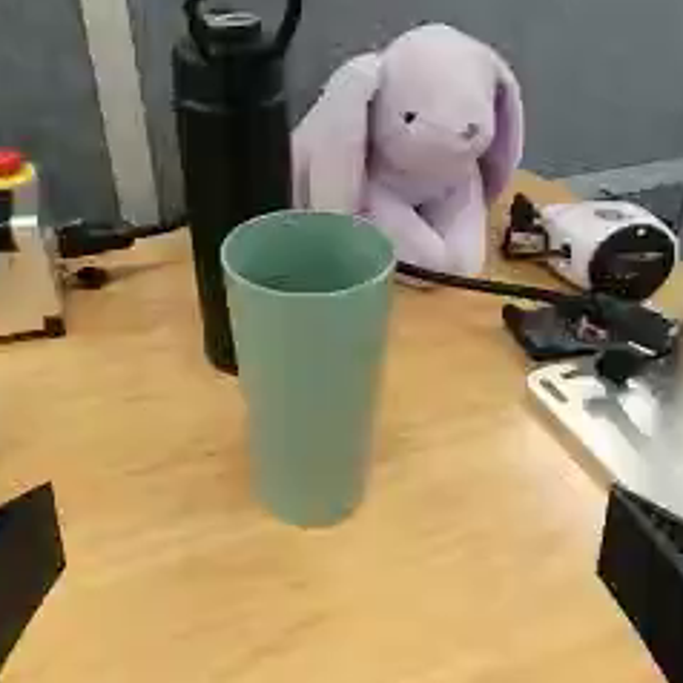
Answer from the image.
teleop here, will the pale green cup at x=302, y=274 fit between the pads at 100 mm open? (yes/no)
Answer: Yes
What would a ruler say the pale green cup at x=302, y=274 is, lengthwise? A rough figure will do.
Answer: close to 178 mm
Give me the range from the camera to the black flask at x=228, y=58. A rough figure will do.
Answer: 379 mm.
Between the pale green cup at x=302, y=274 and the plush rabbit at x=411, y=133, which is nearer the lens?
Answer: That's the pale green cup.
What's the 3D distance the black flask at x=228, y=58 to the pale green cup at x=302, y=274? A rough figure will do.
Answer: ~126 mm
